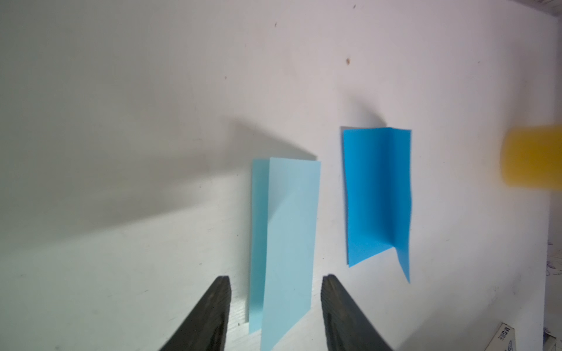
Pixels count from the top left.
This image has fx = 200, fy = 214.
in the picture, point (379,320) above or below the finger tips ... below
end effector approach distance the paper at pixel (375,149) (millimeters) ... 113
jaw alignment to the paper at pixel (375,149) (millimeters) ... right: 93; up: 23
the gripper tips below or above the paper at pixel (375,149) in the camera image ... below
